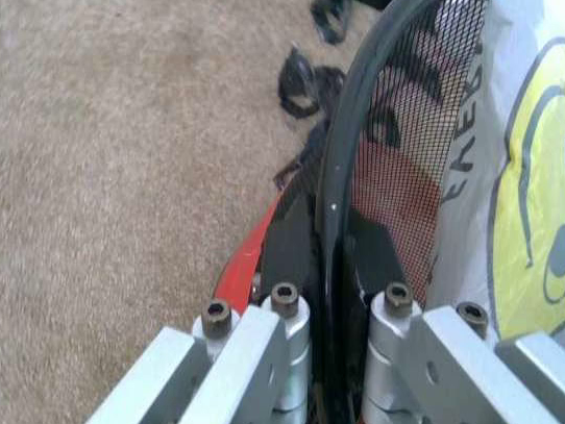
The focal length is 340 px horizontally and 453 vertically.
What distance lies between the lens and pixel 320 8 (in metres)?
0.447

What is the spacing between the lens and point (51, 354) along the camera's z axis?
0.298 m

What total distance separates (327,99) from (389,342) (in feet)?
1.241

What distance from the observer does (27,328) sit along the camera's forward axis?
0.971ft

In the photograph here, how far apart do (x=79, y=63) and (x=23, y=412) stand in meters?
0.245

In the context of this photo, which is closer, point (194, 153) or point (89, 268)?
point (89, 268)

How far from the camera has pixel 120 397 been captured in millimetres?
66

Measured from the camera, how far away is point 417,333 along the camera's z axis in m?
0.078

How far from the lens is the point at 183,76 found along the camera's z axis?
1.241 ft

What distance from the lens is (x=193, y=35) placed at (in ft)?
1.271

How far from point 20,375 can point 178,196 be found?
0.581 feet

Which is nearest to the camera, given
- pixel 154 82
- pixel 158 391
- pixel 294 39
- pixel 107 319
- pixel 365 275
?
pixel 158 391

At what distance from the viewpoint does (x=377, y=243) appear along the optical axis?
0.356 ft

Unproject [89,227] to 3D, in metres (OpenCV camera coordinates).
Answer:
(-0.184, 0.011, 0.324)

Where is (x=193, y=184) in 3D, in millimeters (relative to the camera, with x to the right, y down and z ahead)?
(-96, -22, 366)

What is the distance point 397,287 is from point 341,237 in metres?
0.026

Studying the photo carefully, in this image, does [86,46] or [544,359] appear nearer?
[544,359]

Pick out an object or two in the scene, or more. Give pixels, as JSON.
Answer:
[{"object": "bag", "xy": [542, 172]}]
